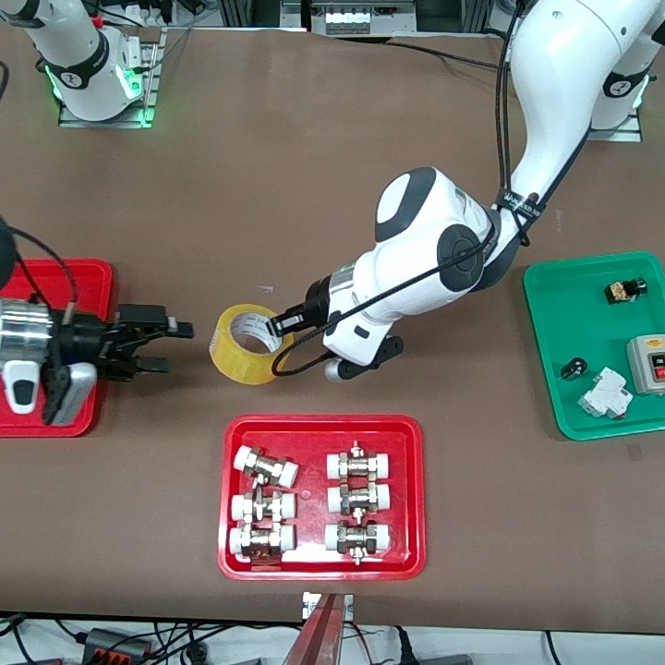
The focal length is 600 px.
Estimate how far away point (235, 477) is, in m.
1.016
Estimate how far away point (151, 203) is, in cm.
121.0
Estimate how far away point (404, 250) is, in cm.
64.1
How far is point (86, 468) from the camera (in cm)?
103.9
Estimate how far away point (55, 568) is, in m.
0.986
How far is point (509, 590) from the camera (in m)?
0.975
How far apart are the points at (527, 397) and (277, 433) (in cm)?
45.1
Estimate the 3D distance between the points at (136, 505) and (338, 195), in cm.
69.2
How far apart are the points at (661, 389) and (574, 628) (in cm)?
42.1
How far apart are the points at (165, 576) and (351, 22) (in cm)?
199.4
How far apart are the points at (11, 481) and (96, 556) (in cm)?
20.2
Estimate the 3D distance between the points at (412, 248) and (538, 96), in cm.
22.0
